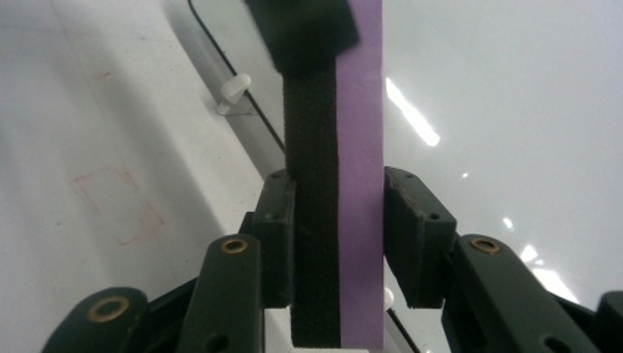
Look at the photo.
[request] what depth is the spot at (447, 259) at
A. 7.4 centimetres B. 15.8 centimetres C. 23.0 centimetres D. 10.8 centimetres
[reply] A
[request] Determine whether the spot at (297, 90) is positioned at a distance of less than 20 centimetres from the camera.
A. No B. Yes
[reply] B
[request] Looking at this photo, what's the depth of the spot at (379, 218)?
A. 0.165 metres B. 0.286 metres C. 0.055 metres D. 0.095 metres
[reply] D
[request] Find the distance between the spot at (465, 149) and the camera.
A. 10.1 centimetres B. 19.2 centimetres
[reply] B
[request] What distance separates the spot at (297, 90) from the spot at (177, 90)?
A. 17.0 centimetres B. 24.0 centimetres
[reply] A
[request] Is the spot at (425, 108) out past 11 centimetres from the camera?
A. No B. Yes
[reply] B
